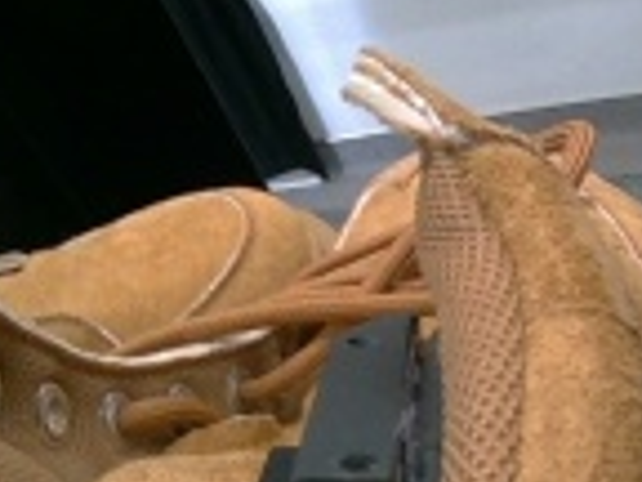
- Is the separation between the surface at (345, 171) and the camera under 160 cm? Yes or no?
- No
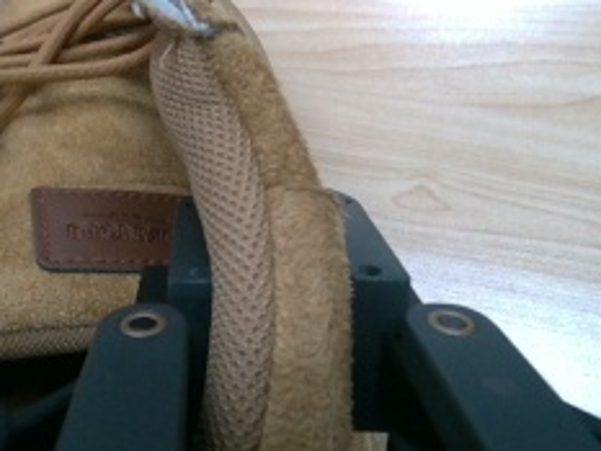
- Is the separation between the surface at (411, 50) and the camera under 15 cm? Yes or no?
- No
